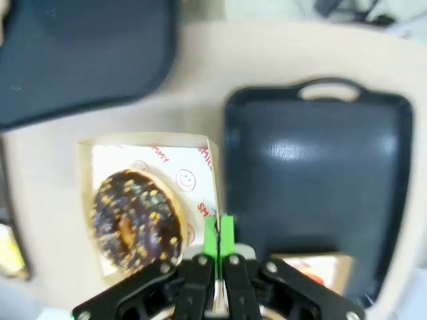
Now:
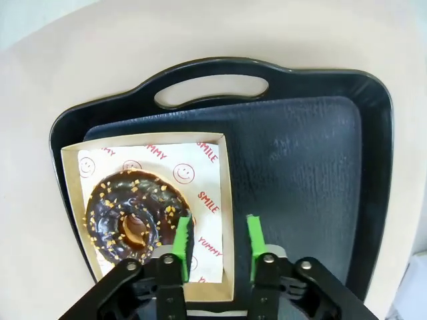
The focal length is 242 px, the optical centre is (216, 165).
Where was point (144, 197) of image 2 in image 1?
moved
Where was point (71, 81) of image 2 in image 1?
[233, 69]
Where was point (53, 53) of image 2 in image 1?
[217, 46]
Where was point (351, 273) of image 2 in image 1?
[390, 221]
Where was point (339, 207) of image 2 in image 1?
[385, 171]
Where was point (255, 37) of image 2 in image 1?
[349, 66]
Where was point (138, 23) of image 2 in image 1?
[285, 44]
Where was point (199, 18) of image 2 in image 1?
[320, 50]
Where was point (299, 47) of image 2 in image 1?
[369, 75]
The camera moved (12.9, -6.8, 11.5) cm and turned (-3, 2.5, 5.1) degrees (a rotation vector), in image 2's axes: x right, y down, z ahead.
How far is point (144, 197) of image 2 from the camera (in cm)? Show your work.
Same point in image 1: it moved, so can't triangulate
Estimated depth ≈ 16.8 cm
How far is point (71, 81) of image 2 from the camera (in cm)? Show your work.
Same point in image 1: (233, 69)
Lens distortion: too large to triangulate
Estimated depth ≈ 18.3 cm
